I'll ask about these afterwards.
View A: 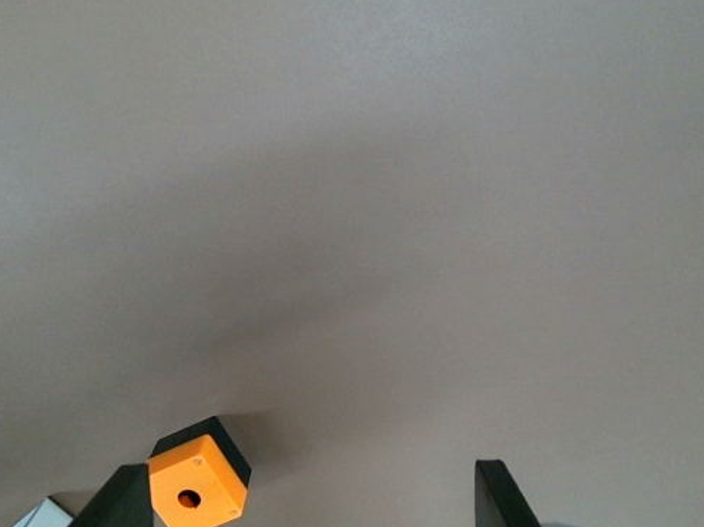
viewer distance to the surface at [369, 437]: 560 millimeters
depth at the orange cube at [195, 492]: 503 millimeters
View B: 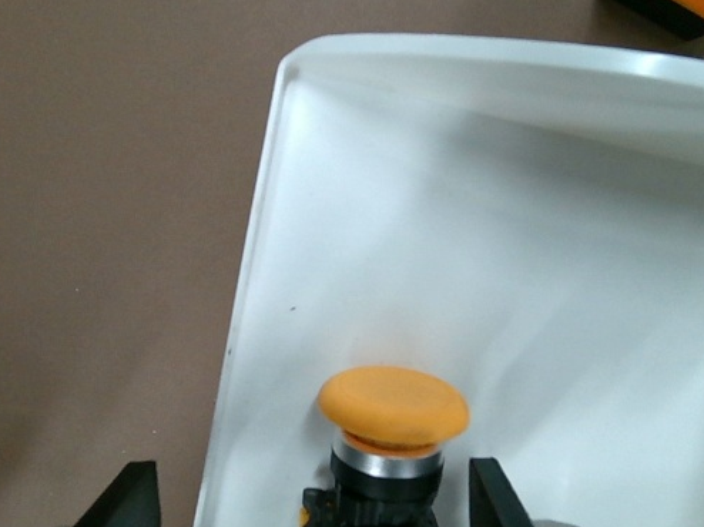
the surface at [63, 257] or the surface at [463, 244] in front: the surface at [463, 244]
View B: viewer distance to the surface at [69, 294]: 361 millimeters
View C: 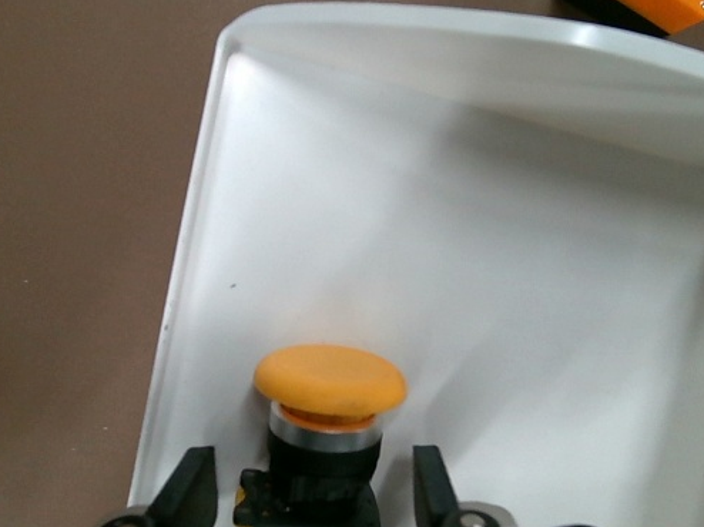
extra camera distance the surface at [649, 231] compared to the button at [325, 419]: 41 millimeters
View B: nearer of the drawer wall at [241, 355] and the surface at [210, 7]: the drawer wall at [241, 355]
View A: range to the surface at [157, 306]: 514 millimeters
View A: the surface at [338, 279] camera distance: 507 millimeters
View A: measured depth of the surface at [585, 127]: 466 millimeters
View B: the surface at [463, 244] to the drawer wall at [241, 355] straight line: 71 millimeters
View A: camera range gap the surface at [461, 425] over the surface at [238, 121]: 93 millimeters
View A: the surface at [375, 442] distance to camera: 562 millimeters
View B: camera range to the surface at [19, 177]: 350 millimeters
